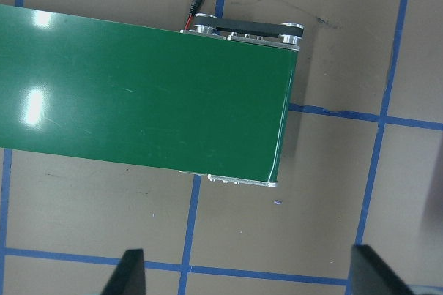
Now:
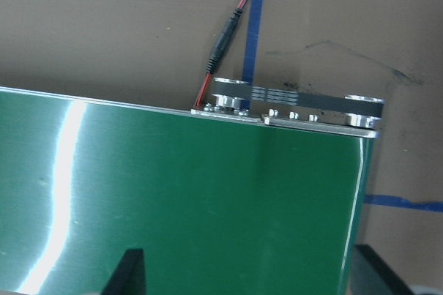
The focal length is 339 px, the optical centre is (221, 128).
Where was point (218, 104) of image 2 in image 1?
[198, 31]
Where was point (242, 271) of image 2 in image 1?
[213, 140]
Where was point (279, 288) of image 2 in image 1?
[237, 151]
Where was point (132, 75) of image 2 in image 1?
[136, 15]
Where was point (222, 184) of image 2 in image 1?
[200, 80]
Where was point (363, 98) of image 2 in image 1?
[291, 24]
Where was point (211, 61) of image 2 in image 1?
[193, 6]
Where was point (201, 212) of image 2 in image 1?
[186, 99]
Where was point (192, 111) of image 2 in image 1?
[182, 31]
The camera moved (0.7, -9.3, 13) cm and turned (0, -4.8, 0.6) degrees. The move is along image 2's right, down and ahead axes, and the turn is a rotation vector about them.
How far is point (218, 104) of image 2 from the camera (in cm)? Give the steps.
Same point in image 1: (198, 31)
Lens distortion: small
Without the rotation = (198, 31) rotated by (0, 4.8, -0.6) degrees = (225, 31)
Shift in y = 31 - 104 = -73 px
Pixels from centre = 31 - 128 = -97 px
Depth = (focal length * move down - pixels from centre * move ahead) / shift = (339 * (-9.3) - (-97) * 13) / (-73) = (-3152.7 - (-1261)) / (-73) = -1891.7 / (-73) = 25.9 cm
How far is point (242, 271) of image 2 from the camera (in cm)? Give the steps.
Same point in image 1: (213, 140)
Lens distortion: small
Without the rotation = (213, 140) rotated by (0, 4.8, -0.6) degrees = (242, 140)
Shift in y = 140 - 271 = -131 px
Pixels from centre = 140 - 128 = 12 px
Depth = (focal length * move down - pixels from centre * move ahead) / shift = (339 * (-9.3) - 12 * 13) / (-131) = (-3152.7 - 156) / (-131) = -3308.7 / (-131) = 25.3 cm
